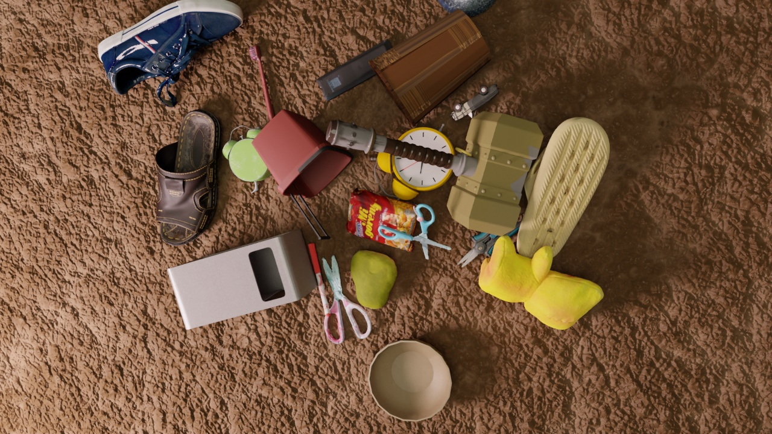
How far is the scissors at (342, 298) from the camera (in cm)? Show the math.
Edges: (322, 259), (366, 337)
Physical size parallel to the image plane ≈ 17.1 cm
Size in the image = √((366 - 322)² + (337 - 259)²) = 90 px
Focal length ≈ 550 px
Distance from the camera = focal length × physical size / size in the image = 550 × 17.1 / 90 = 104.5 cm
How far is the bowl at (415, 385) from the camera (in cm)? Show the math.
Edges: (368, 381), (452, 382)
Physical size parallel to the image plane ≈ 15.5 cm
Size in the image = √((452 - 368)² + (382 - 381)²) = 84 px
Distance from the camera = focal length × physical size / size in the image = 550 × 15.5 / 84 = 101.5 cm
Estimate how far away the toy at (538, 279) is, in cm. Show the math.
Edges: (495, 242), (601, 299)
Physical size parallel to the image plane ≈ 20.2 cm
Size in the image = √((601 - 495)² + (299 - 242)²) = 120 px
Distance from the camera = focal length × physical size / size in the image = 550 × 20.2 / 120 = 92.6 cm
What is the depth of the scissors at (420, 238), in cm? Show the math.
Edges: (379, 234), (432, 209)
Physical size parallel to the image plane ≈ 10.2 cm
Size in the image = √((432 - 379)² + (234 - 209)²) = 59 px
Distance from the camera = focal length × physical size / size in the image = 550 × 10.2 / 59 = 95.1 cm
